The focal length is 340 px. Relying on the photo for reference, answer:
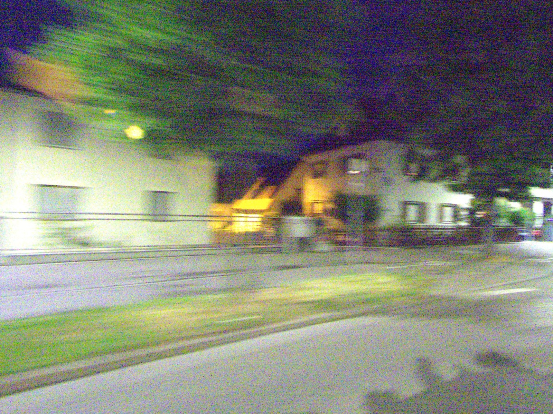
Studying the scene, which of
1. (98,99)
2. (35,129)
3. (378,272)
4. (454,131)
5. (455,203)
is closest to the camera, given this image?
(98,99)

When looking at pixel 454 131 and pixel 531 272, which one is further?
pixel 454 131

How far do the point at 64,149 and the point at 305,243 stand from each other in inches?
412

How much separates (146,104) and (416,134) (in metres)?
9.24

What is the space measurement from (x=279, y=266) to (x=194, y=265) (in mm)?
2090

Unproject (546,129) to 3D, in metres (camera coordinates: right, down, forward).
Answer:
(9.41, -2.60, 11.41)

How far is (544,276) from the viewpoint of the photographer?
841 centimetres

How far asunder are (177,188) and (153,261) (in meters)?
8.29

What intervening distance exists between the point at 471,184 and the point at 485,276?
14.0 feet

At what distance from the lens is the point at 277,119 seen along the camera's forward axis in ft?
15.3

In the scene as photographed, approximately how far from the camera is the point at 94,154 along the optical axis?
48.8 ft

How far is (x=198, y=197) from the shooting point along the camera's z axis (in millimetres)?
17305

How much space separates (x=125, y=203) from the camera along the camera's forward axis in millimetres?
15548

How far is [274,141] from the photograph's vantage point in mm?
4850

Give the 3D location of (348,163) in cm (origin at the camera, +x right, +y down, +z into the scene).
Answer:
(499, -292, 2327)

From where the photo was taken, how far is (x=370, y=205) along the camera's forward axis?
61.1 feet

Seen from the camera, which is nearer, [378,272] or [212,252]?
[378,272]

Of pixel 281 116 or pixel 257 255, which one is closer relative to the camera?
pixel 281 116

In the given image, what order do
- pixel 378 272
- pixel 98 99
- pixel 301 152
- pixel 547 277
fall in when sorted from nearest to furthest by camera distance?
pixel 98 99 < pixel 378 272 < pixel 547 277 < pixel 301 152

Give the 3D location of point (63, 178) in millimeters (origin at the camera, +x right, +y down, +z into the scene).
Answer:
(-8644, -1089, 14307)

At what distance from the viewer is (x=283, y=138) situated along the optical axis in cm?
531

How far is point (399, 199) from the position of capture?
21383mm

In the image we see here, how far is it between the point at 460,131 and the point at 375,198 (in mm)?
7643
